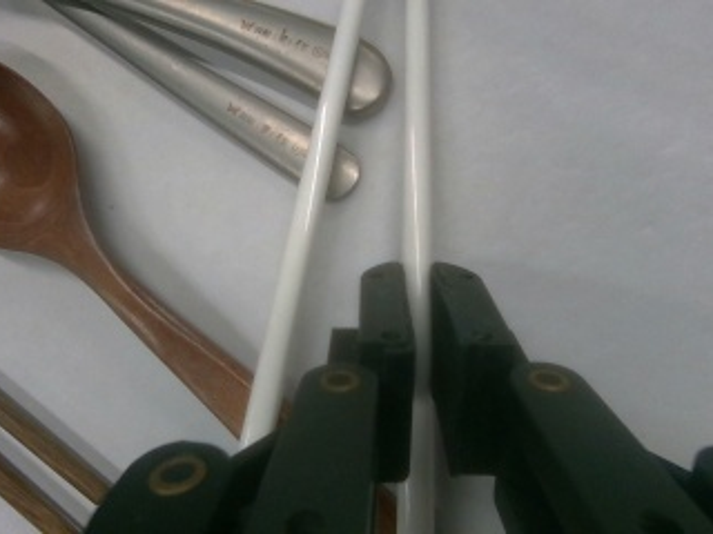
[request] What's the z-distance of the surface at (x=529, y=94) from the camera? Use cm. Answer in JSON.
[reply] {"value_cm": 11.3}
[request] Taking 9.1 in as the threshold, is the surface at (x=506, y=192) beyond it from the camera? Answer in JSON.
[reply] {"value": false}
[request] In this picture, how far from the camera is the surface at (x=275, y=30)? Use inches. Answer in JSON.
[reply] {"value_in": 4.7}
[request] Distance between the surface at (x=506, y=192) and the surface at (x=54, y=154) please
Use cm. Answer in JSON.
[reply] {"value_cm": 11.2}
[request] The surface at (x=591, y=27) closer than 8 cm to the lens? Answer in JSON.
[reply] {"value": false}
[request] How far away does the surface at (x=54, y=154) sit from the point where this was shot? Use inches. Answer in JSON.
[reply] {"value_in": 4.9}
